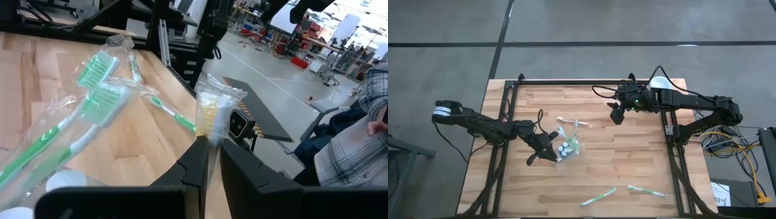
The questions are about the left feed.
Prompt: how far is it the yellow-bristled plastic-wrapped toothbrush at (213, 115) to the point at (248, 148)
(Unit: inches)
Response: 12 in

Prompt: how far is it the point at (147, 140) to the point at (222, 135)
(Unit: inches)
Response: 9 in

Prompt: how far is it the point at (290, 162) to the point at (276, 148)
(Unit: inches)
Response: 7 in

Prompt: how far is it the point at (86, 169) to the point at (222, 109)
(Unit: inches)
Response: 8 in

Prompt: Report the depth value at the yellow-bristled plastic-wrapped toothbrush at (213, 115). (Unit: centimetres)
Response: 11 cm

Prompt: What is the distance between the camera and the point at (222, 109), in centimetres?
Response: 11 cm

